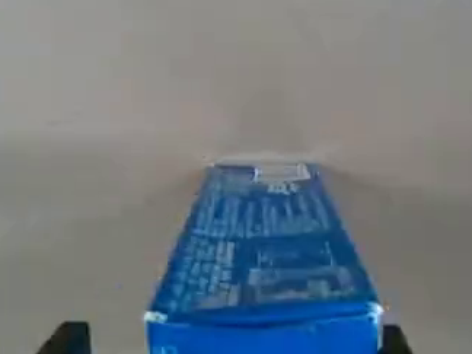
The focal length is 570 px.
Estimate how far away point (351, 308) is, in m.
0.121
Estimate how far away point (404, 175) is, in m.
0.291
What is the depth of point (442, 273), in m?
0.301
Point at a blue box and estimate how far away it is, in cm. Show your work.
Location: (262, 319)
Edge pixels: (147, 330), (379, 330)
Size in the image = 379 - 147 = 232 px
True size: about 4.9 cm
Distance from the camera = focal length * true size / size in the image = 570 * 4.9 / 232 = 12.0 cm
